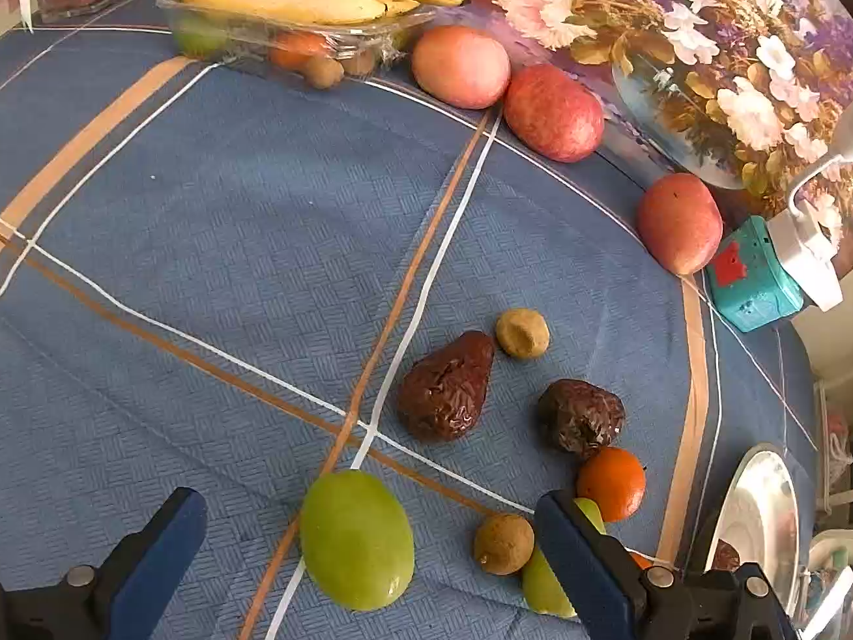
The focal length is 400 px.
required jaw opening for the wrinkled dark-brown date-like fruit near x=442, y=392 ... 3.2 centimetres
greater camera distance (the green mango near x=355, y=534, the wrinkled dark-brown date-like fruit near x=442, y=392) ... the wrinkled dark-brown date-like fruit
